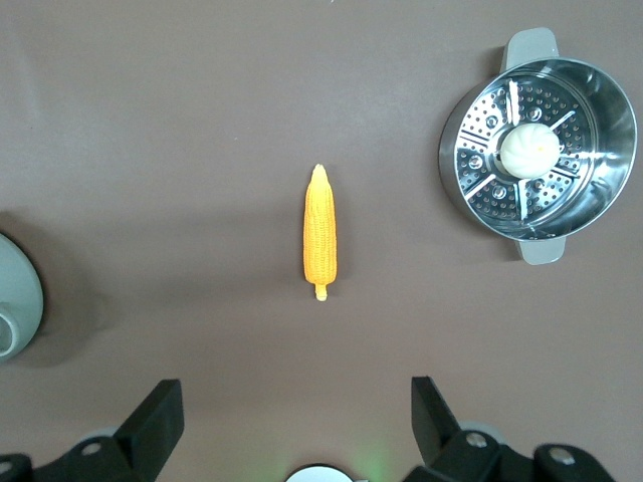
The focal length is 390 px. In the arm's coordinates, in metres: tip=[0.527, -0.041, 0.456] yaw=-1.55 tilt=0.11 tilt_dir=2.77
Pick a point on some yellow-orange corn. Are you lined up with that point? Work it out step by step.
Yellow-orange corn: pixel (322, 236)
Spot straight below the gripper: (325, 223)
Offset right in the picture ≈ -0.004 m
Offset up in the picture ≈ -0.019 m
Picture right, in the arm's axes = (cos(yaw), sin(yaw)) = (cos(-1.55), sin(-1.55)) = (0.021, -1.000)
Picture up, in the arm's axes = (-sin(yaw), cos(yaw)) = (1.000, 0.021)
Move = offset right × picture right + offset up × picture up = -0.004 × (0.021, -1.000) + (-0.019) × (1.000, 0.021) = (-0.019, 0.004) m
Target = tip + move = (0.527, -0.041) + (-0.019, 0.004) = (0.508, -0.037) m
Length of the move = √((-0.019)² + 0.004²) = 0.019 m
Lined up (within 0.02 m)? 0.019 < 0.02, so yes
